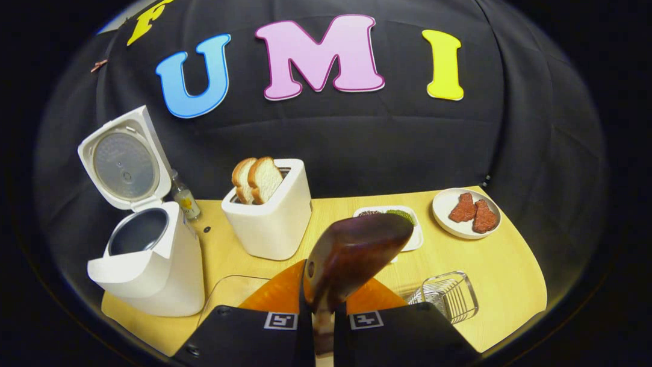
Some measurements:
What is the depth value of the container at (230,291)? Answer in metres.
0.303 metres

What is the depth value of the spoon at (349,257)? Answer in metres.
0.061 metres

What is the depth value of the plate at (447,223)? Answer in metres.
0.400 metres

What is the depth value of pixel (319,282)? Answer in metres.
0.071 metres

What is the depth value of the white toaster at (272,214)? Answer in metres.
0.319 metres

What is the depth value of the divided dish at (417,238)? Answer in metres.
0.379 metres

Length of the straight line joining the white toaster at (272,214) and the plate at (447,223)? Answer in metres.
0.398 metres

